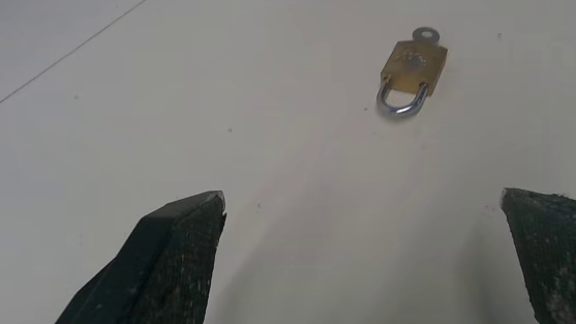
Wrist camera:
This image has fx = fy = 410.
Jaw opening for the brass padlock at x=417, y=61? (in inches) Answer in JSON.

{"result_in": 1}

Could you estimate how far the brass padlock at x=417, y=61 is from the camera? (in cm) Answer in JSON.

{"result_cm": 17}

